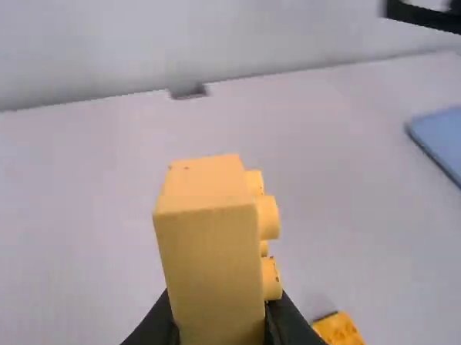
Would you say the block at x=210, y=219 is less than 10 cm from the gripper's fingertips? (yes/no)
Yes.
